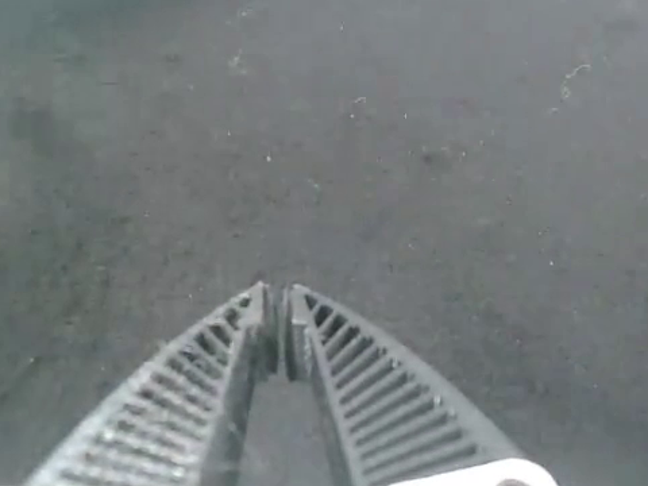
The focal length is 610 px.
Relative to the camera, is the spot at pixel (510, 415) nearer than the spot at pixel (355, 196)? yep
Quick one: depth of the spot at pixel (308, 262), in cm? Reply in plain English. The spot at pixel (308, 262) sits about 24.4 cm away.
How far is the spot at pixel (319, 250) away from the spot at pixel (392, 267), in cm? Reply in plain English. I'd say 3.0 cm.
What's the camera's distance to the spot at pixel (7, 270), in cm? Reply in plain English. Around 24.3 cm.
What depth does the camera see the spot at pixel (319, 250) at, in cm? Reply in plain English. Approximately 24.7 cm.
Let me know the depth of the spot at pixel (428, 320). I need it in cm. Reply in plain English. Roughly 22.9 cm from the viewpoint.
How far does the spot at pixel (392, 267) lie from the point of view of this shot, in cm? Reply in plain English. Around 24.1 cm.
